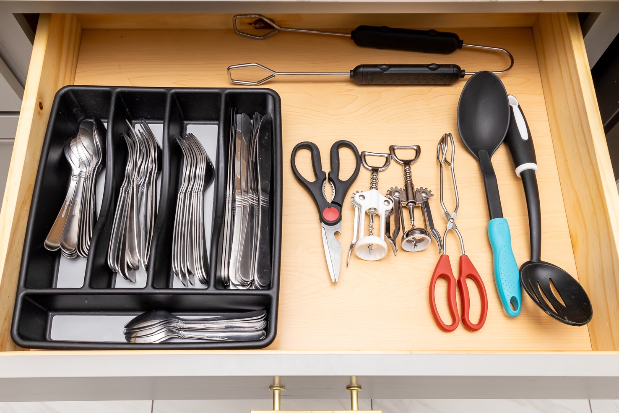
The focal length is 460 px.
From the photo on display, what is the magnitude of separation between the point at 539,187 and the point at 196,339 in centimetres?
56

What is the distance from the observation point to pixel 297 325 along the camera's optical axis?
614 mm

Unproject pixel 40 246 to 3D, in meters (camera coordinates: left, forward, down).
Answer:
(0.36, 0.62, 0.05)

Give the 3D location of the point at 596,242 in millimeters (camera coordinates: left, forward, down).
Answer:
(-390, 620, 49)

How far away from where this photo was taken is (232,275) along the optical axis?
23.5 inches

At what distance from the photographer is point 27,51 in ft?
2.41

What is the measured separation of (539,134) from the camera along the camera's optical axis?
0.76 meters

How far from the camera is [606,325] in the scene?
1.94ft

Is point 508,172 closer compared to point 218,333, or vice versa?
point 218,333

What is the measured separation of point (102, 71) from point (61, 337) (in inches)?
18.0

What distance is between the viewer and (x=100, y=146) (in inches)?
28.0

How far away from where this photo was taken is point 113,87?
701 millimetres

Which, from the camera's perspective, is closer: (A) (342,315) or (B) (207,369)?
(B) (207,369)

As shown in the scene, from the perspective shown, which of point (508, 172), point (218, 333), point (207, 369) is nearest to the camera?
point (207, 369)

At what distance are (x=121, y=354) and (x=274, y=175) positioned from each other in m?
0.29

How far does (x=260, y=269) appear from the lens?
0.61m

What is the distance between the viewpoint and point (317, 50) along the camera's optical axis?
0.84 meters

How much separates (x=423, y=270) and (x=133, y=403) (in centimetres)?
103

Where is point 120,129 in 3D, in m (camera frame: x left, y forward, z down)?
(0.29, 0.72, -0.12)

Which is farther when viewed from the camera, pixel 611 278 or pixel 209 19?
pixel 209 19

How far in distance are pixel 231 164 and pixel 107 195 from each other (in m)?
0.18

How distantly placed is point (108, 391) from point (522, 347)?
0.55m

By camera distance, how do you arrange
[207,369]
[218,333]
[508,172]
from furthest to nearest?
[508,172] > [218,333] > [207,369]
